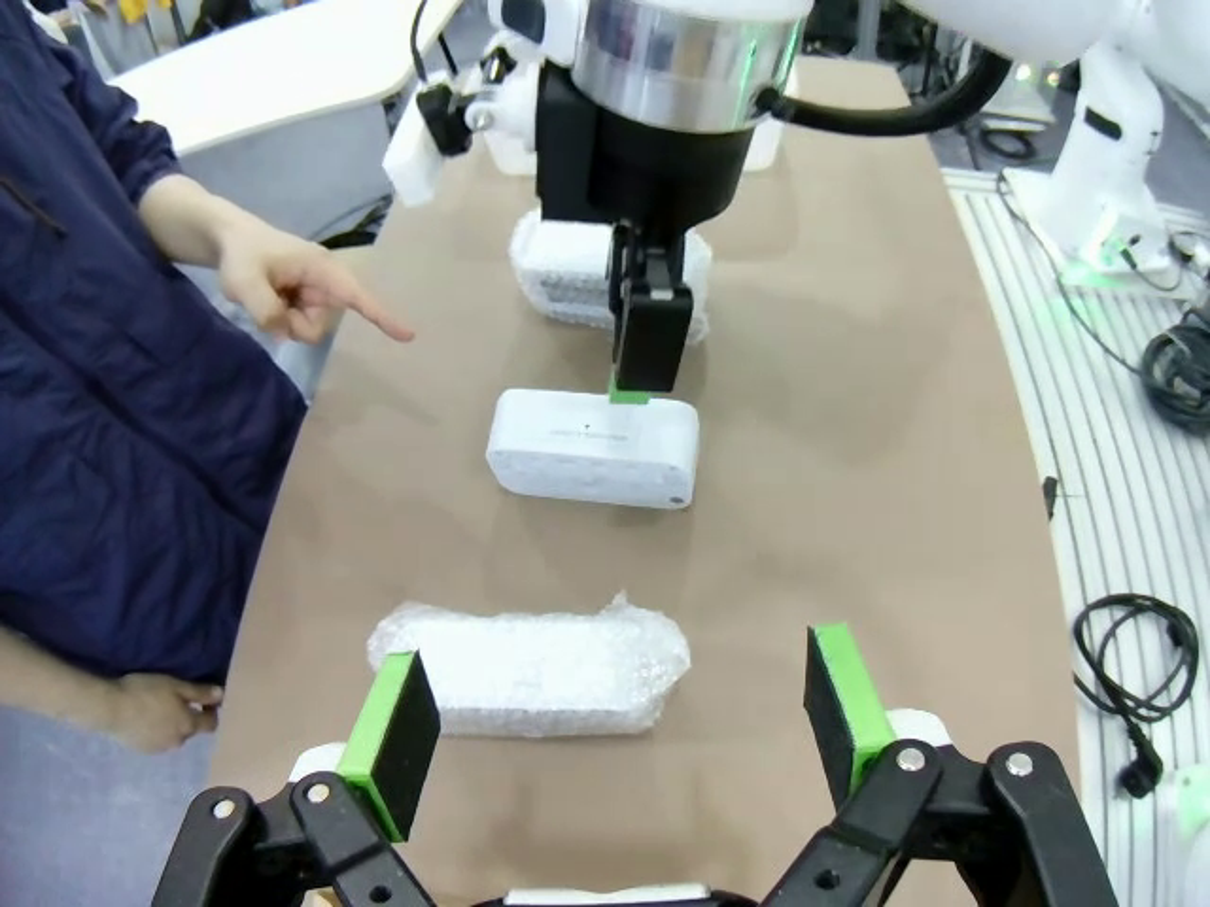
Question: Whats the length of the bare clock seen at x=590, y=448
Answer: 0.13 m.

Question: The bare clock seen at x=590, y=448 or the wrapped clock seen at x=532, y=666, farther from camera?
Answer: The bare clock.

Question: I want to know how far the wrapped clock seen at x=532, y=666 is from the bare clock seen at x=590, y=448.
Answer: 0.14 m.

